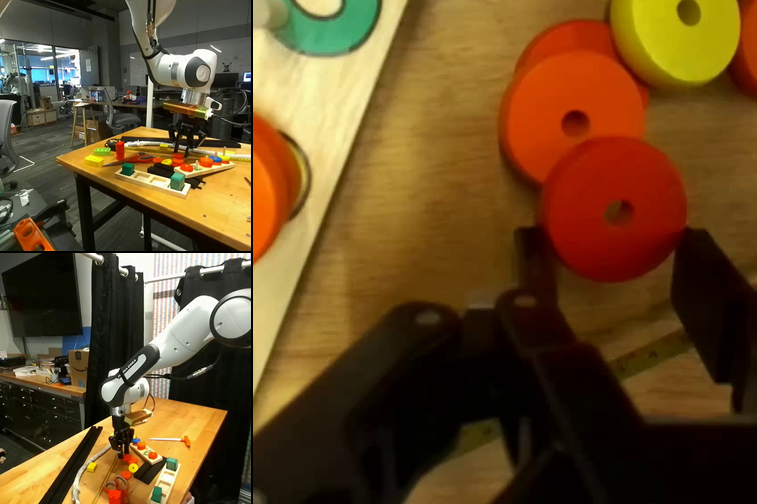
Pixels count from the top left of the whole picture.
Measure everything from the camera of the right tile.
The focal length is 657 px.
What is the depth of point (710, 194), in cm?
19.5
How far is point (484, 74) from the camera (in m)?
0.180
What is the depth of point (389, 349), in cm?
10.9
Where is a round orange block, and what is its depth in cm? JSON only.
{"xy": [609, 186], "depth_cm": 15.8}
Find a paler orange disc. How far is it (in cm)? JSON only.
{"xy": [561, 91], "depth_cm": 16.3}
